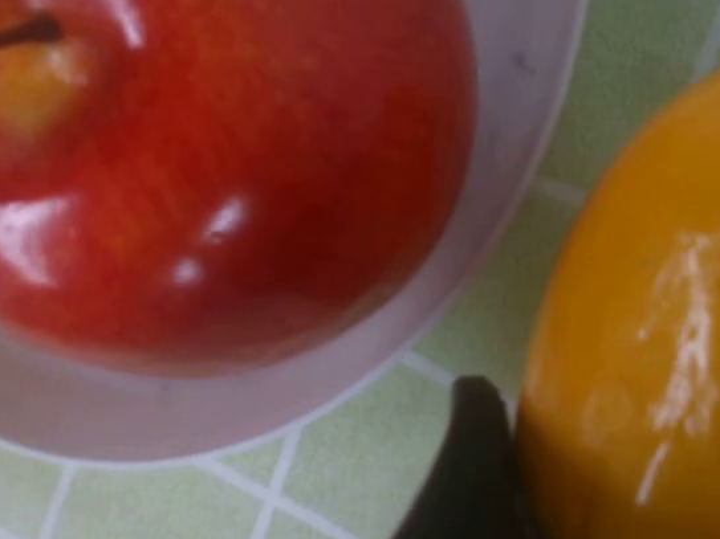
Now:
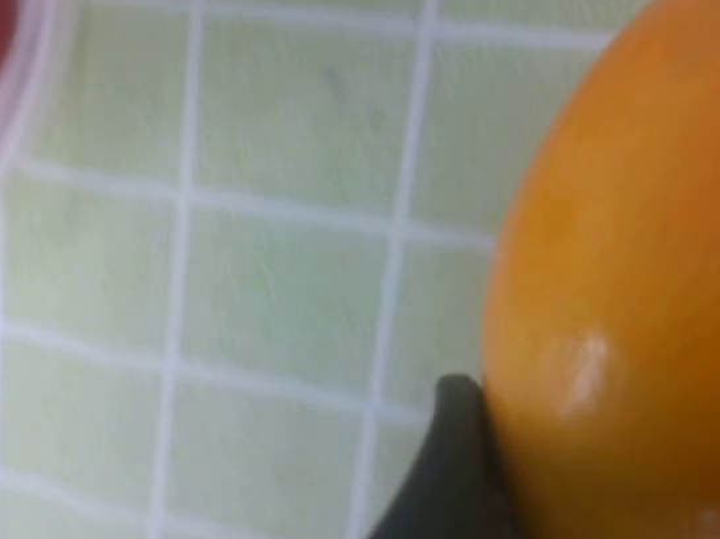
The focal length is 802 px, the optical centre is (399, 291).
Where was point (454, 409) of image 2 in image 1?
on the gripper
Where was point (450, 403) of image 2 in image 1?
on the gripper
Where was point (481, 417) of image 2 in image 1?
on the gripper
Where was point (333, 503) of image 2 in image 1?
out of view
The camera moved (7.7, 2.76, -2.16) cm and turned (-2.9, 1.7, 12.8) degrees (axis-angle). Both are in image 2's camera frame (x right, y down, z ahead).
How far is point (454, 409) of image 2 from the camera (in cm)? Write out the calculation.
In image 1: it moves with the camera, so can't triangulate
Depth ≈ 10.4 cm
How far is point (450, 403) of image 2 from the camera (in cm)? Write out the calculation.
In image 1: it moves with the camera, so can't triangulate
Depth ≈ 10.7 cm
